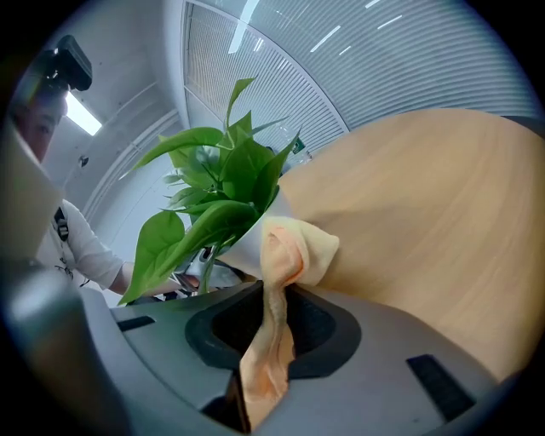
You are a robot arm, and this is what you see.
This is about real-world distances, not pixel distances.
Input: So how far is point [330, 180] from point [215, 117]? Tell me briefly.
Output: Somewhere around 170.0 centimeters.
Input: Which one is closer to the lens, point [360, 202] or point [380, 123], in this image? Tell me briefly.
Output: point [360, 202]
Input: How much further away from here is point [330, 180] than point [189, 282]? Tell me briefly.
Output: 13.0 centimeters, approximately.
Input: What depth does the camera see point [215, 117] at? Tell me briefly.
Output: Somewhere near 125.5 centimeters.
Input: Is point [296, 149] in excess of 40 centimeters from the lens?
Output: Yes
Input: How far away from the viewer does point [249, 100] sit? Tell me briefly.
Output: That's 82.2 centimeters.
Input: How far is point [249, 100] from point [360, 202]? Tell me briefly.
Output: They're about 118.6 centimeters apart.
